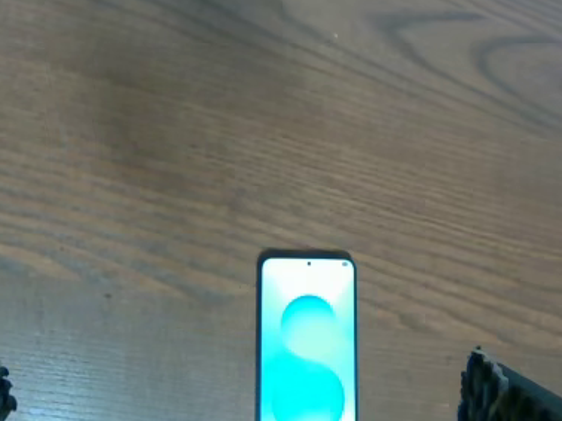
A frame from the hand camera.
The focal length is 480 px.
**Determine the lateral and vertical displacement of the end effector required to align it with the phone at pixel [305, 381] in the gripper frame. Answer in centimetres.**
It's 4.8 centimetres right and 18.6 centimetres down in the gripper's frame.

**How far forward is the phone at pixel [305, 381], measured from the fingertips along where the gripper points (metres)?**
Close to 0.187 metres.

